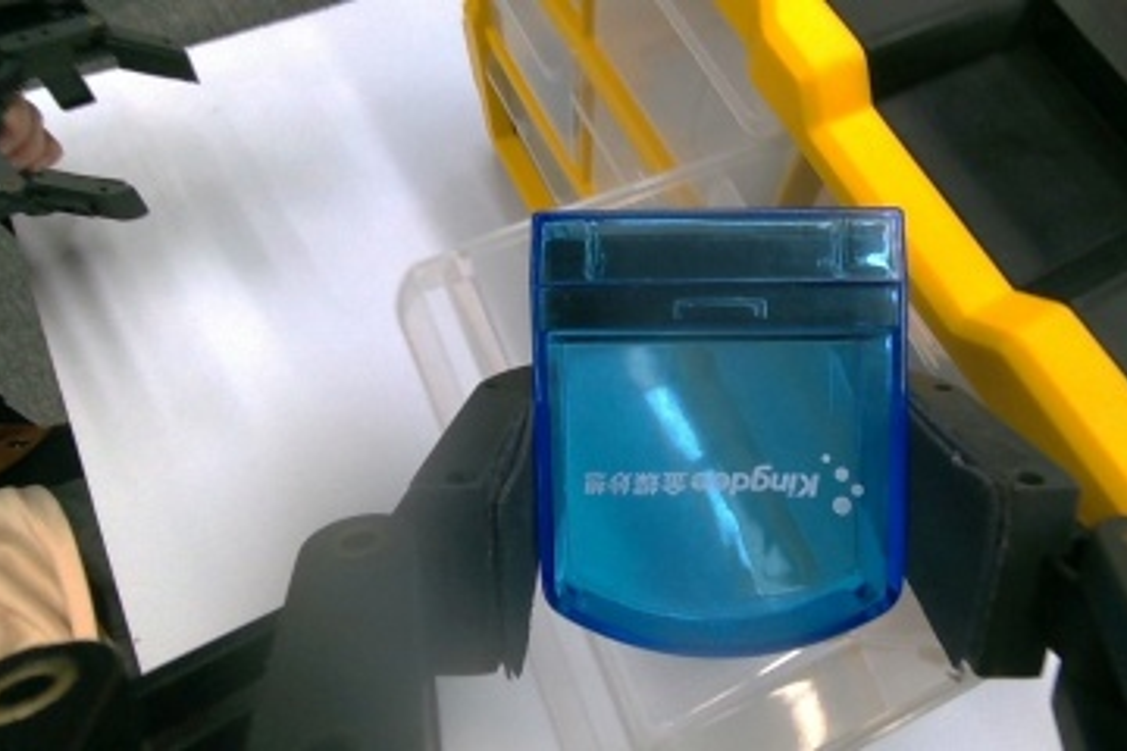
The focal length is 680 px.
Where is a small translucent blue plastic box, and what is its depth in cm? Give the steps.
Location: (718, 317)
Opposite edges: (718, 215), (724, 656)
Size in pixels = √((724 - 718)² + (656 - 215)²) = 441 px
Actual size ≈ 5.0 cm
Distance from the camera = focal length × actual size / size in pixels = 680 × 5.0 / 441 = 7.7 cm
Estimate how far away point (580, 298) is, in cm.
7.8
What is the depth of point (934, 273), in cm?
13.5
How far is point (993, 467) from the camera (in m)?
0.07
